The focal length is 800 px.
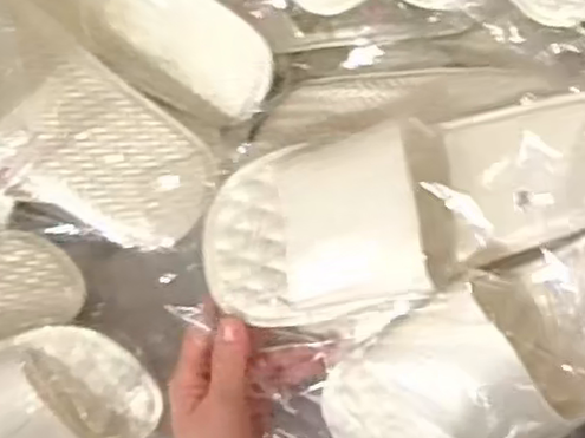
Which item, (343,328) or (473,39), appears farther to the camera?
(473,39)

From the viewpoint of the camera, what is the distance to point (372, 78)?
576 mm

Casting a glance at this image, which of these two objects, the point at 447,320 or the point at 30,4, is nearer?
the point at 447,320

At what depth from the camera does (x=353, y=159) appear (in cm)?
48.3

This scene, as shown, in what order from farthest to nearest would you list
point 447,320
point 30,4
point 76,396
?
point 30,4 → point 76,396 → point 447,320

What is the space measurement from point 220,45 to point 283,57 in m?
0.046

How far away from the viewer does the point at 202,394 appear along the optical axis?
1.658 ft

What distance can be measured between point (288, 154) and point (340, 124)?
66mm

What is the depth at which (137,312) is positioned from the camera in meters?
0.570

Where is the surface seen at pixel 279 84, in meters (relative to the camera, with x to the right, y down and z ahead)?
(-0.005, -0.091, 0.579)

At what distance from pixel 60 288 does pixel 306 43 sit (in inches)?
9.27

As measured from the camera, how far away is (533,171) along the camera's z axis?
0.451m

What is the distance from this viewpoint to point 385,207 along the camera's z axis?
18.16 inches

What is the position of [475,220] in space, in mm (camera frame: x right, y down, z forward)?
(106, 0, 454)

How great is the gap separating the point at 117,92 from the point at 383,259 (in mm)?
210

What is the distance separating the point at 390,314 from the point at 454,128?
0.125 metres

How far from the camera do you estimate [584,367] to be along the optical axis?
0.445 m

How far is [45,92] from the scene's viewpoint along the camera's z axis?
54.5 centimetres

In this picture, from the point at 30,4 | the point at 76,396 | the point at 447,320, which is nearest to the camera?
the point at 447,320

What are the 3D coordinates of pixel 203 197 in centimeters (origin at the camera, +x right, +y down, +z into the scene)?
(-5.3, -1.2, 53.4)

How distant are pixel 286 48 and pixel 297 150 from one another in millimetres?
109

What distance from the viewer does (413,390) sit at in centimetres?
44.4
